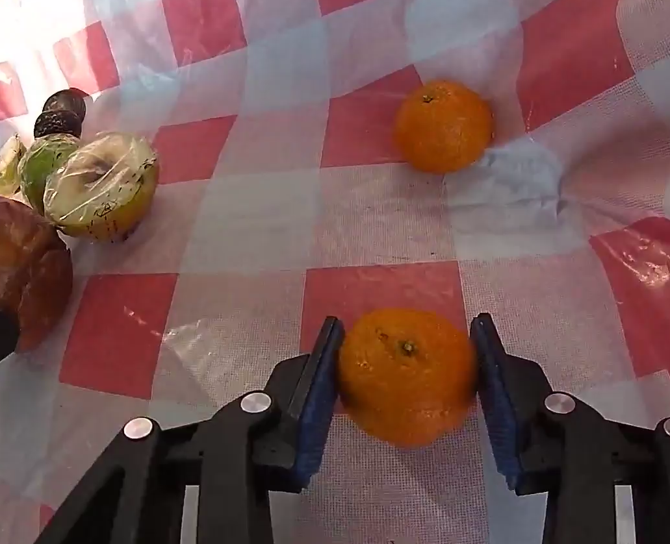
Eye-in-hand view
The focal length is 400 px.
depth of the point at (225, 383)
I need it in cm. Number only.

14

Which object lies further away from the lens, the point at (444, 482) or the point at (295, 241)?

point at (295, 241)

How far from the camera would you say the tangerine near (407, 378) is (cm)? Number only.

10

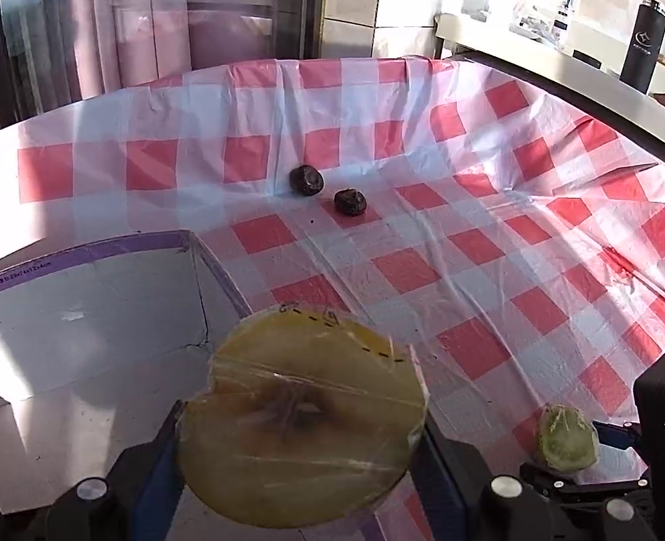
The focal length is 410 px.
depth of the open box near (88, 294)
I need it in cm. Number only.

25

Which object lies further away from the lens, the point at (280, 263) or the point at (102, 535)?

point at (280, 263)

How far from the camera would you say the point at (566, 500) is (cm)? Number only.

20

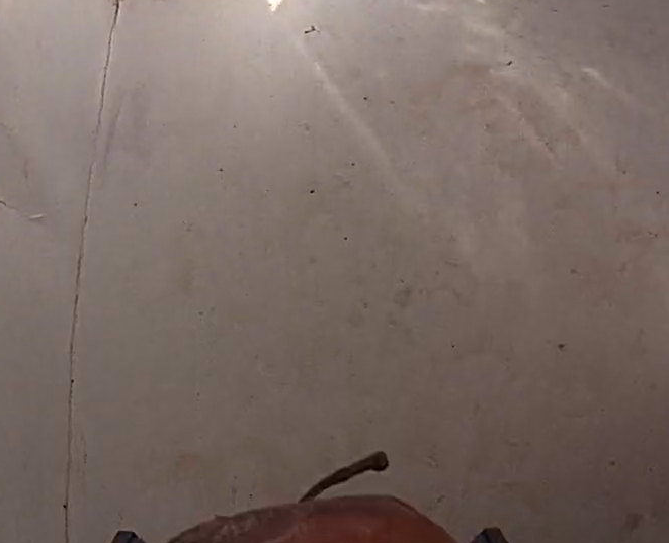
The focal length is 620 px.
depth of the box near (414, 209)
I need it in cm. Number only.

18

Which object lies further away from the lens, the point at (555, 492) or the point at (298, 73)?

point at (298, 73)

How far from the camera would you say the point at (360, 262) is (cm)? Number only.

17

